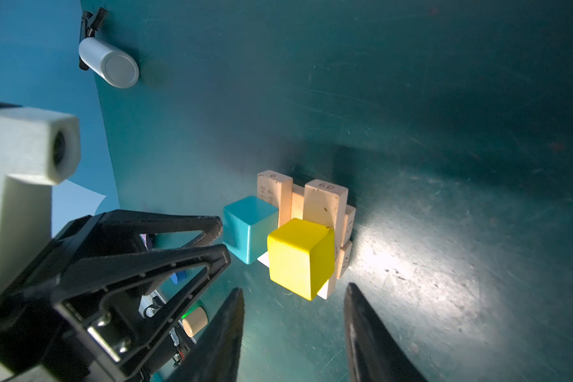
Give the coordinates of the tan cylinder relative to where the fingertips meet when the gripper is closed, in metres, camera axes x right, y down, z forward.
[-0.150, 0.171, 0.249]
